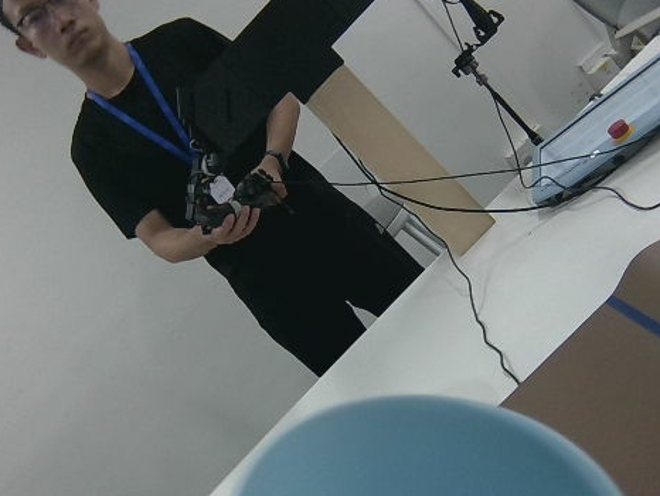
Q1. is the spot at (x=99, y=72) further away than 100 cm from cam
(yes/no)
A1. Yes

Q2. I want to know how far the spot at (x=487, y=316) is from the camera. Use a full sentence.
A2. From where the picture was taken, the spot at (x=487, y=316) is about 96.1 cm away.

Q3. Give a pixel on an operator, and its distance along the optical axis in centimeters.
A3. (x=162, y=146), 138.4 cm

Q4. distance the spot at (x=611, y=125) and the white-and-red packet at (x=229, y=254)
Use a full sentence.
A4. I can't tell, because I don't see any white-and-red packet.

